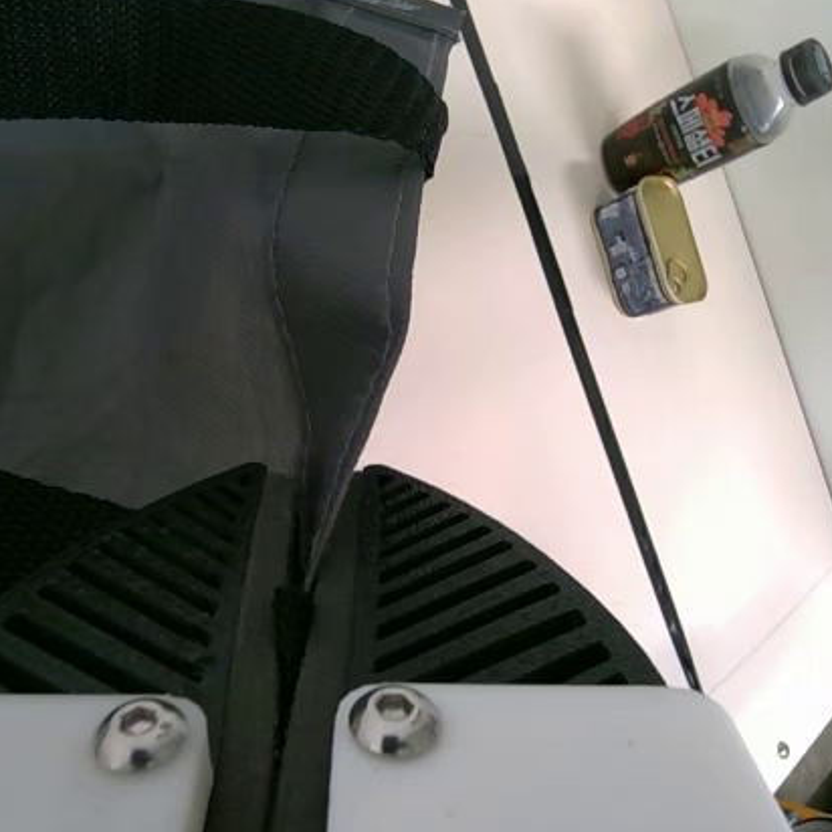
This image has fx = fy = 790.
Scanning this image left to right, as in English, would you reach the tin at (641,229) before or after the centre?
After.
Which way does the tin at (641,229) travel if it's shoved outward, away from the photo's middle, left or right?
Right.
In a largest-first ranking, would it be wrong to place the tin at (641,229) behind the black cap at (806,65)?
Yes.
